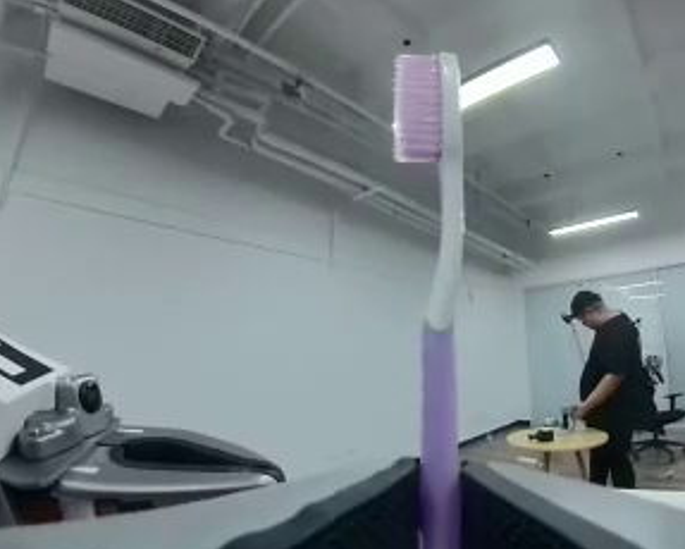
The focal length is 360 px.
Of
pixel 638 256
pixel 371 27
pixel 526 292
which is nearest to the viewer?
pixel 371 27

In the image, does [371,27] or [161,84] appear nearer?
[161,84]

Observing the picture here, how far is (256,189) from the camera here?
3092mm

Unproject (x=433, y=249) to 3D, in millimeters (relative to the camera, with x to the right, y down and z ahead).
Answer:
(1129, -325, 4397)

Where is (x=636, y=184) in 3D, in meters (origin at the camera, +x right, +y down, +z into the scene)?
(4.229, -1.411, 4.036)

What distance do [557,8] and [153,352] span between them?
3.783 m

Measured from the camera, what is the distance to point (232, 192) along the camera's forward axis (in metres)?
2.955

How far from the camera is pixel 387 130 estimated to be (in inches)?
139.26

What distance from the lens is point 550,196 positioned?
14.523 ft

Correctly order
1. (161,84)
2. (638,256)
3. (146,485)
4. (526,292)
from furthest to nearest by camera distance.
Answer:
(526,292)
(638,256)
(161,84)
(146,485)

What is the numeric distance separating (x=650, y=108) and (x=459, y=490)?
4526 millimetres

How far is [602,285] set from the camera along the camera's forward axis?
4.487 m

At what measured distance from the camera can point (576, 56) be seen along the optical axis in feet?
7.786

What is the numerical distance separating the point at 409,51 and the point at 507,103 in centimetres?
120.4

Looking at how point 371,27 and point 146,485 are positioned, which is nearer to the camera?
point 146,485

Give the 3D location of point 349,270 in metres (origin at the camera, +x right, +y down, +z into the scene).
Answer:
(0.066, -0.036, 3.544)

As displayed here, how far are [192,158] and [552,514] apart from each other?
3.145 metres

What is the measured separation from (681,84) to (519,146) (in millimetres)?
1965

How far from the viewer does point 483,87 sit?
1895mm

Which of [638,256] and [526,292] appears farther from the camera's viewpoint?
[526,292]

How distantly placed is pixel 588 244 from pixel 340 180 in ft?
13.824

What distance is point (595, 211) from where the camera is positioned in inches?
182.16

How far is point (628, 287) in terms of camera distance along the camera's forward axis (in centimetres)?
415.7
